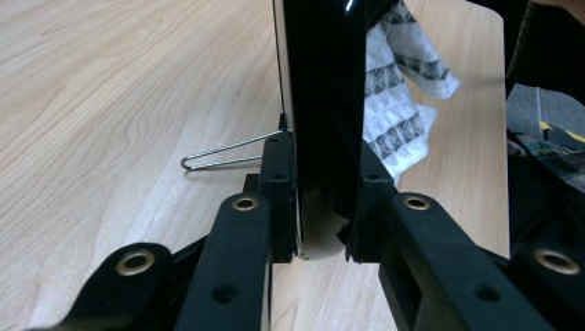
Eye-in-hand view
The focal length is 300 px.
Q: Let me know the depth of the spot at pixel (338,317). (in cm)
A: 16.8 centimetres
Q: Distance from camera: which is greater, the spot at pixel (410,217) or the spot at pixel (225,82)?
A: The spot at pixel (225,82)
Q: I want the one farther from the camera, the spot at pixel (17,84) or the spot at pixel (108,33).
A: The spot at pixel (108,33)
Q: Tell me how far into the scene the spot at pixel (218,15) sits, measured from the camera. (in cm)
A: 32.0 centimetres
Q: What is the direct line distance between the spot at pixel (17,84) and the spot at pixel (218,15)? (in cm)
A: 18.8 centimetres
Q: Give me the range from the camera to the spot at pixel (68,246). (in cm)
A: 16.8 centimetres
